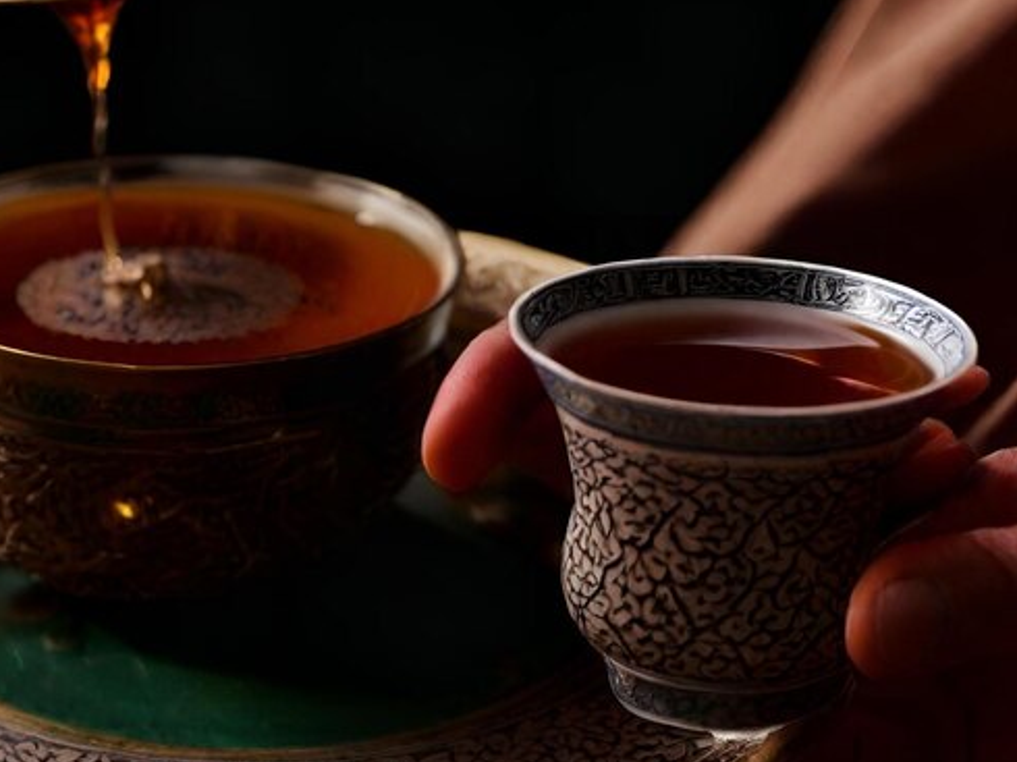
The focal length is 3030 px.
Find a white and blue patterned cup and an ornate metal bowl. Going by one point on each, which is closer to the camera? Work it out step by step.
White and blue patterned cup: at (729, 495), depth ≈ 50.5 cm
Ornate metal bowl: at (171, 424), depth ≈ 57.9 cm
Depths: 50.5 < 57.9
Answer: white and blue patterned cup
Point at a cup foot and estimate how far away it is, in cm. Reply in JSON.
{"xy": [723, 702], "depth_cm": 53.4}
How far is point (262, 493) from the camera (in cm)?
59.3
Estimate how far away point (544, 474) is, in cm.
66.3
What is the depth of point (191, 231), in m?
0.656
